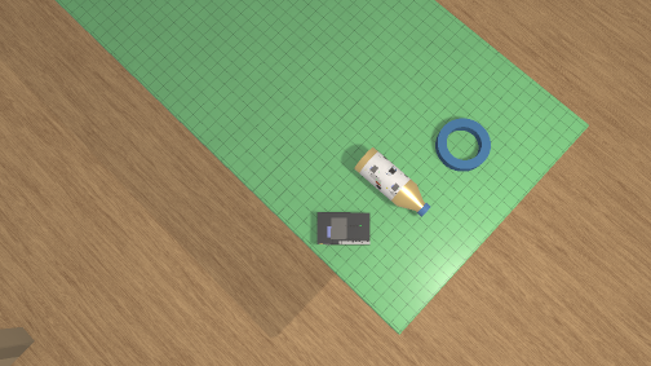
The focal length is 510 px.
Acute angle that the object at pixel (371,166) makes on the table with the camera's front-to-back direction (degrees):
48°
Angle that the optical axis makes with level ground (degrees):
78°
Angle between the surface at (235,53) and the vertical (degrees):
90°
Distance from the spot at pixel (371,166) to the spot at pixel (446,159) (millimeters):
172 mm
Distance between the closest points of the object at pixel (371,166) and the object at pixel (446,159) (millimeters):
86 mm
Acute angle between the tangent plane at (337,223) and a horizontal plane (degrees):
0°
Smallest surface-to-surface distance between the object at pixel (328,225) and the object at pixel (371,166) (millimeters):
49 mm
